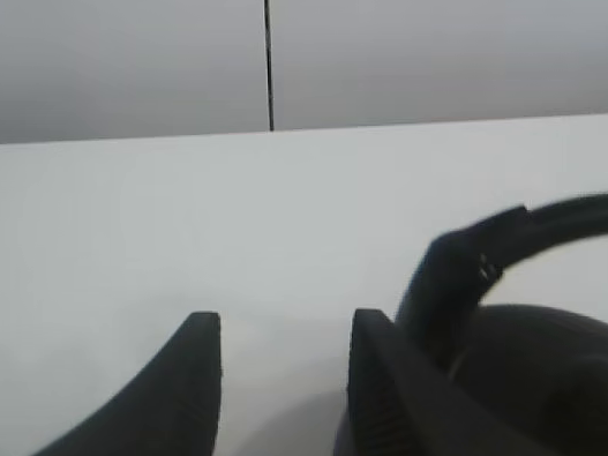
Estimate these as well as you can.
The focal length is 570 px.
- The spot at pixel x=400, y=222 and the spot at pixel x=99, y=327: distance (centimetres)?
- 17.7 cm
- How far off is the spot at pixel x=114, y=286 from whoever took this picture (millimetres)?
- 302 mm
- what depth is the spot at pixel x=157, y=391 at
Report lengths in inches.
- 3.3 in
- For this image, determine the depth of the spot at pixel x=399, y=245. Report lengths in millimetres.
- 326 mm
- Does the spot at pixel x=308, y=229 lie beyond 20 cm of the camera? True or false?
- True
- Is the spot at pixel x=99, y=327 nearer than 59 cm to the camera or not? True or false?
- True
